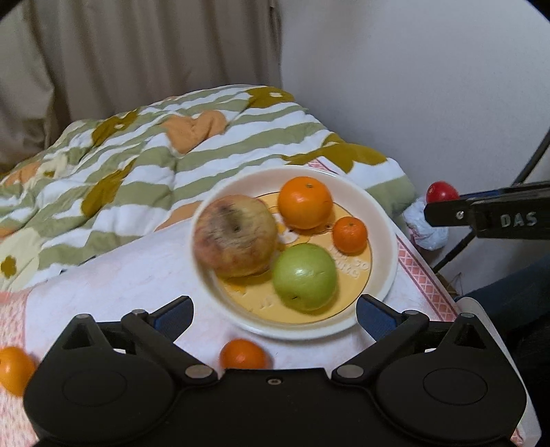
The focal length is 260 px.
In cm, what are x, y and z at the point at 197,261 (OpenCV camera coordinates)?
(-6.8, 1.9, 21.9)

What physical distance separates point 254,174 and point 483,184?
1.895 ft

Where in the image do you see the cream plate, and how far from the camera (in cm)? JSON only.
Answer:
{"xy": [385, 219], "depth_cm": 24.6}

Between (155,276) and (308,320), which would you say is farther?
(155,276)

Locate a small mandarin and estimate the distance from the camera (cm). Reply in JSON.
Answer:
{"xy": [349, 235], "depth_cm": 23.8}

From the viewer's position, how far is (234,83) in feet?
3.928

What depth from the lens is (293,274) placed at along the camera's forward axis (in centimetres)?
19.1

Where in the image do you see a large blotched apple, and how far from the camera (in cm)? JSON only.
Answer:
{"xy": [235, 235], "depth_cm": 19.8}

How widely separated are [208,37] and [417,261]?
1296 mm

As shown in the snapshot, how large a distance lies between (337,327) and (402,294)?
0.313 ft

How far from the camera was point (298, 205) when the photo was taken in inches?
9.69

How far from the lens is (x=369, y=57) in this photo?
0.610 m

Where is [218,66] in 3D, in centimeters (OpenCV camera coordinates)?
(-28.9, -89.4, 108.2)

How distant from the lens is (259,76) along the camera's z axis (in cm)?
118.5

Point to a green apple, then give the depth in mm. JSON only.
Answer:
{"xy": [304, 275], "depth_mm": 191}

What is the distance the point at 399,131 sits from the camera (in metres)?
0.665

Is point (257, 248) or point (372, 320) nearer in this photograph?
point (372, 320)

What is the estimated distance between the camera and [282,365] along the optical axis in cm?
19.4

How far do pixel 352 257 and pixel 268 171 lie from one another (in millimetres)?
135

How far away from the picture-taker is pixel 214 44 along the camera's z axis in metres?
0.969

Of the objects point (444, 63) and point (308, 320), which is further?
point (444, 63)

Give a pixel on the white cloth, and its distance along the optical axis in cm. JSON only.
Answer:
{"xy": [137, 268], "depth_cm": 24.8}
